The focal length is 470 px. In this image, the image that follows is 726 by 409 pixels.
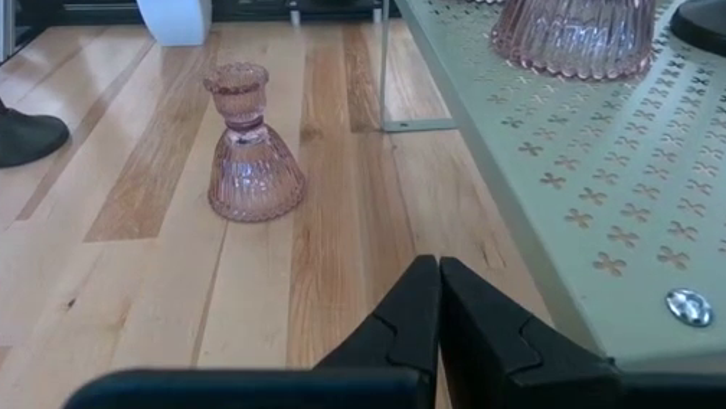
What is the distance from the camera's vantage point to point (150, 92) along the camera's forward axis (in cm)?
46.2

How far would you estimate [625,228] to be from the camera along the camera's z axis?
0.112 m

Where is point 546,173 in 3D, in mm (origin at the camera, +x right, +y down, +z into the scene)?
(52, -9, 131)

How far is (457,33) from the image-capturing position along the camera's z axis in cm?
21.5

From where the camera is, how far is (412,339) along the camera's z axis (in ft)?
0.218

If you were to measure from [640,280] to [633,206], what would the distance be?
0.087ft

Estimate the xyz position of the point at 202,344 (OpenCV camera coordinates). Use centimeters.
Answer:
(-8.2, 7.2, 24.8)

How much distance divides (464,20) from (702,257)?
164 millimetres

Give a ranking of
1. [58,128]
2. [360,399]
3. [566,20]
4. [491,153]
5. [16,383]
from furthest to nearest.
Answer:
[58,128]
[16,383]
[566,20]
[491,153]
[360,399]

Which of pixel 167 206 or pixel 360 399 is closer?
pixel 360 399

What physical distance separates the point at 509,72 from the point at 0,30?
580mm

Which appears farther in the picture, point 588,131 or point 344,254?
point 344,254

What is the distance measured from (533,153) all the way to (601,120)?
0.034 metres

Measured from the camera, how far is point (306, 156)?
37.8cm

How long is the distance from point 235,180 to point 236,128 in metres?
0.035

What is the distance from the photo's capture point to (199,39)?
546 millimetres

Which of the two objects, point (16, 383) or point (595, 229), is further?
point (16, 383)

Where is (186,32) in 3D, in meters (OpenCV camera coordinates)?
(-0.198, -0.194, 0.538)

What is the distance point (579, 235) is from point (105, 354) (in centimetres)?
23.6

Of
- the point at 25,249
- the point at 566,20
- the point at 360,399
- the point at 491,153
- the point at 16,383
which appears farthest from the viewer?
the point at 25,249

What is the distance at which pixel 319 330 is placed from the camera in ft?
0.830

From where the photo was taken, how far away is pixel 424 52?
215 mm

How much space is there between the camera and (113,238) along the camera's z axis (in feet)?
1.015
